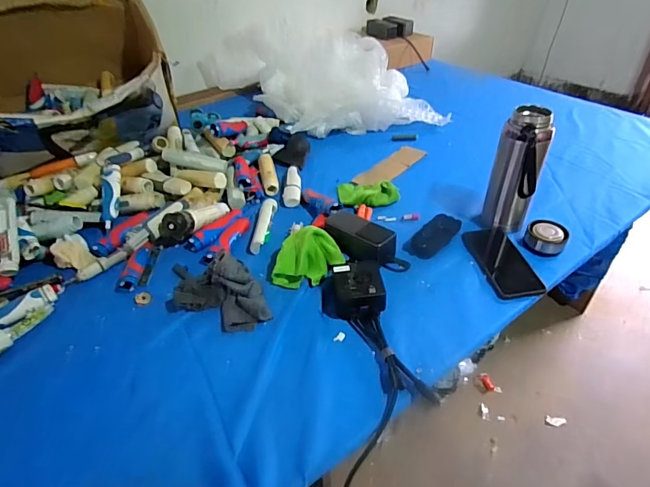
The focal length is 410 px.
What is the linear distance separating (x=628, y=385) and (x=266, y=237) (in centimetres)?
114.5

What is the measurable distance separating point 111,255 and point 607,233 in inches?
34.69

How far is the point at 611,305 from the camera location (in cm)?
137.4

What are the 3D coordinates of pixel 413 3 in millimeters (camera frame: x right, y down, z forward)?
(357, -964, 1659)

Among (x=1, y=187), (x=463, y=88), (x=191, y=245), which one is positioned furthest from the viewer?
(x=463, y=88)

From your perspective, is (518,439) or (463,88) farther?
(463,88)

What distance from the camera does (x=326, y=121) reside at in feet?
3.440

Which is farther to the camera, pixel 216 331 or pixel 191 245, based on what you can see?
pixel 191 245

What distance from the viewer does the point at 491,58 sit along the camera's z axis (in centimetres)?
211.0

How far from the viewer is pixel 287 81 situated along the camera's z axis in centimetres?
113.5

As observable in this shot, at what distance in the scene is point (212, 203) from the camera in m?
0.823

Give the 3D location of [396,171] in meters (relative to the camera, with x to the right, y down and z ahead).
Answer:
(0.163, -0.166, 0.946)

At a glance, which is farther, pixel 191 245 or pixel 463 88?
pixel 463 88

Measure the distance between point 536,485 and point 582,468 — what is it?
12.7 centimetres

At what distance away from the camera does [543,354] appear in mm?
1268

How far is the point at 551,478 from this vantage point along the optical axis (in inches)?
39.96

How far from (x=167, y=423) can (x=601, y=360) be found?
1.268 m

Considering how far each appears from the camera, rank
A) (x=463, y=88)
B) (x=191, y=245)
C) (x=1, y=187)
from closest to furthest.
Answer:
(x=191, y=245), (x=1, y=187), (x=463, y=88)

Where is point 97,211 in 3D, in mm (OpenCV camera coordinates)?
(-456, -64, 829)

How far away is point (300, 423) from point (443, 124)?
0.851 meters

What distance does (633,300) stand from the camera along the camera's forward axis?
138.7 cm

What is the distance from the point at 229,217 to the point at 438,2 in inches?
57.89

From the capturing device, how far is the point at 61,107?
3.234ft
